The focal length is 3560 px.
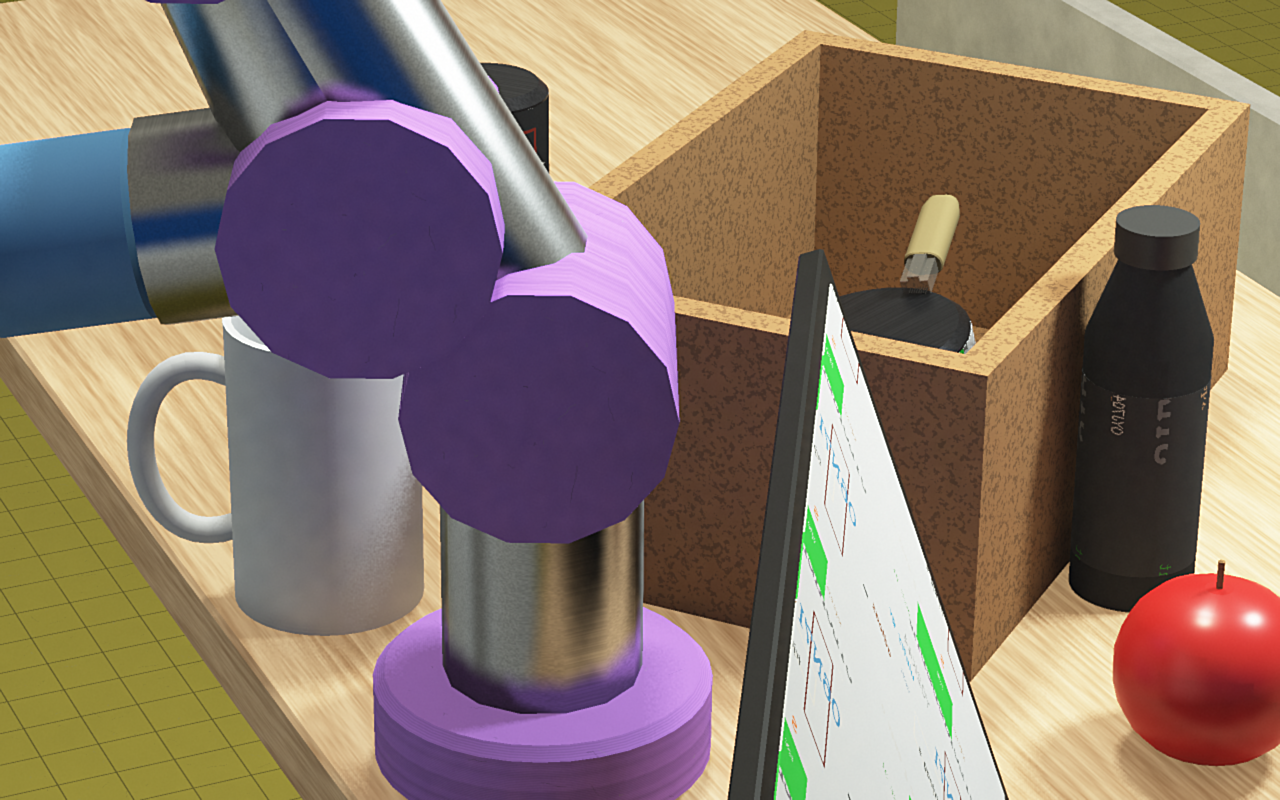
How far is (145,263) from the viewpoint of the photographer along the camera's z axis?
1.105 meters

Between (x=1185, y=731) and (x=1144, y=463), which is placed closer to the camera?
(x=1185, y=731)

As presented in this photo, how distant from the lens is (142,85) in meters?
1.818

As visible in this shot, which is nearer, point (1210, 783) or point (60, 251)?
point (60, 251)

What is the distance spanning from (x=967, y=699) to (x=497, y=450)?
170 mm

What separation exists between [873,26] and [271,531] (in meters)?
2.915

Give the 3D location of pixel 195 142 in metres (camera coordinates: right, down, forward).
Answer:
(-0.139, -0.080, 1.109)

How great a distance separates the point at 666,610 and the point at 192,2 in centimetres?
35.5

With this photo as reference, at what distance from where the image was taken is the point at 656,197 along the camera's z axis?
139.9 centimetres

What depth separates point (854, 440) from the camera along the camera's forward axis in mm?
1053

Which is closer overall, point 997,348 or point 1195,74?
point 997,348

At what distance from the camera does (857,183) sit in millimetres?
1543

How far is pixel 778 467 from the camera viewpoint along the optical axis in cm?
95.8

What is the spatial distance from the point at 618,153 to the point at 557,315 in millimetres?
644

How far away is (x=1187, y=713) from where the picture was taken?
118.6 centimetres

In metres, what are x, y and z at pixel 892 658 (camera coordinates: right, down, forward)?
(0.072, 0.074, 1.019)

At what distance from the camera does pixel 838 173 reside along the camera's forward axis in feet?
5.070

